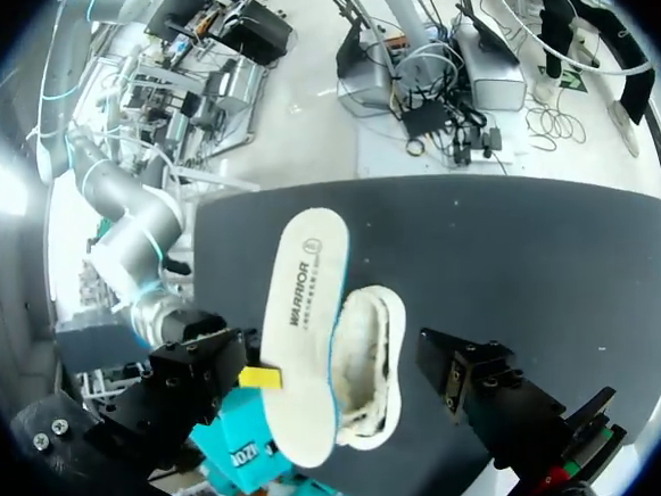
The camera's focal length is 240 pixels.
### Which has the larger depth value, point 199,187 or point 204,394? Reply in plain English.
Depth comparison of point 199,187 and point 204,394: the farther is point 199,187.

### Report the depth value at point 270,149. I need it in cm. Reply in plain English.
From where the picture was taken, point 270,149 is about 156.8 cm away.

### Can you tell me whether point 436,398 or point 302,140 is closer to the camera? Reply in plain English.
When point 436,398 and point 302,140 are compared by distance to the camera, the closer is point 436,398.

### How far apart are point 302,140 and point 199,187 in real space, point to point? I need it in cm. Reply in plain English.
The straight-line distance between point 302,140 and point 199,187 is 127.6 cm.

### How far away from the viewer does point 266,232 sit? I need it in cm. Reply in plain English.
In this image, the depth of point 266,232 is roughly 45.5 cm.

### What's the range from the camera to point 344,245? I need it in cm. Reply in plain English.
The photo places point 344,245 at a depth of 17.0 cm.

